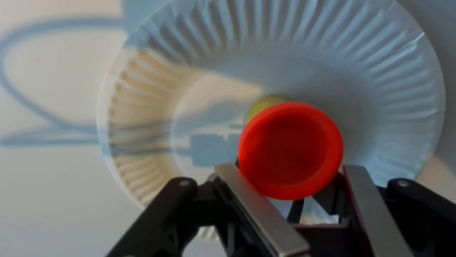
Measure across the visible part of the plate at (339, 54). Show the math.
Physical size ≈ 21.0 cm
Edges: (98, 109), (442, 78)
Apparent size = √((442 - 98)² + (109 - 78)²) = 345 px
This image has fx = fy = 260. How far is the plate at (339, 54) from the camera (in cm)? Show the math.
Distance from the camera = focal length · physical size / apparent size = 260 · 21.0 / 345 = 15.8 cm
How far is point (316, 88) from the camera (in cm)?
16.7
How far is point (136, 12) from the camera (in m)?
0.142
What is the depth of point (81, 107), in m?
0.179
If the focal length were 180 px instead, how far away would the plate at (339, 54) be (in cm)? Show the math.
Distance from the camera = focal length · physical size / apparent size = 180 · 21.0 / 345 = 11.0 cm
